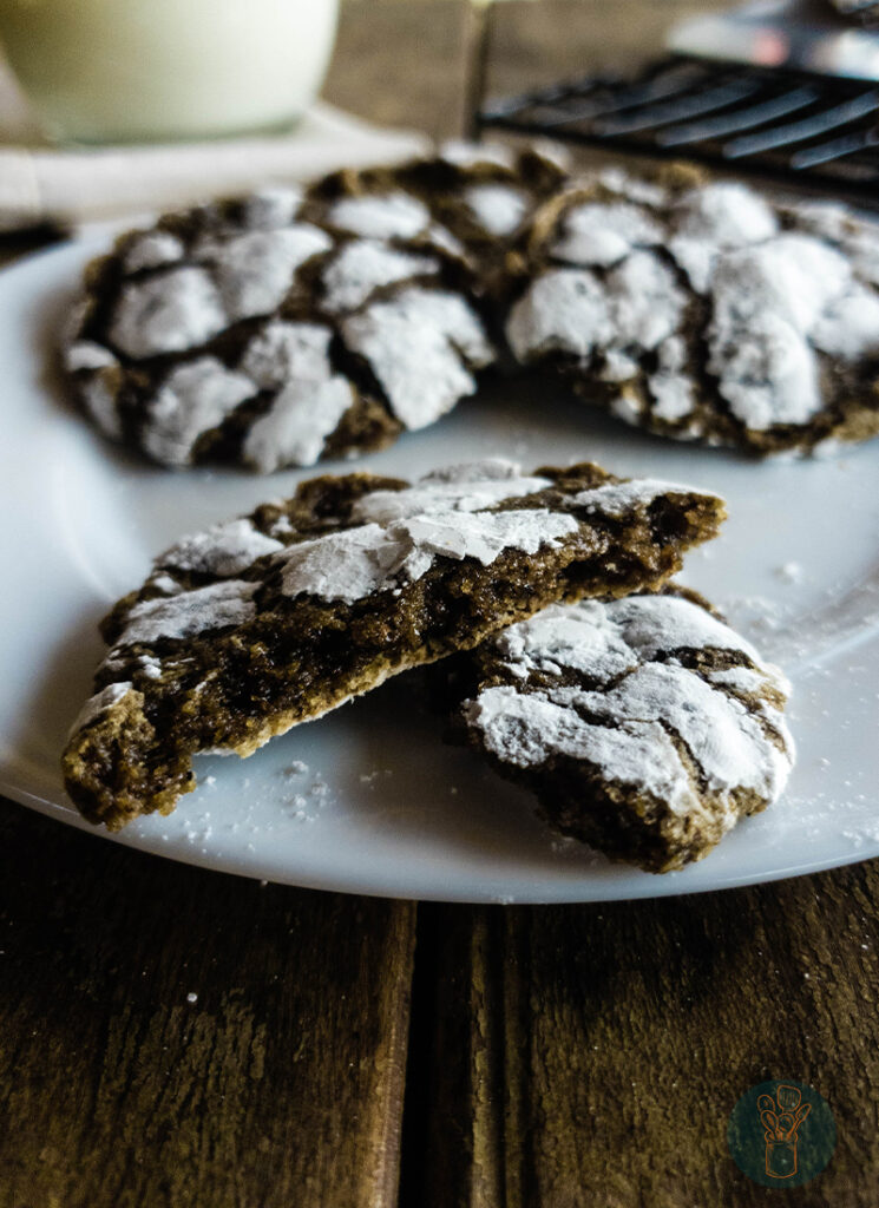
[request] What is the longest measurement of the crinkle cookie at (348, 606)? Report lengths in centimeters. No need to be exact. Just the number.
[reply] 7
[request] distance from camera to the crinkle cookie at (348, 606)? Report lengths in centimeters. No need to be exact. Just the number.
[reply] 16
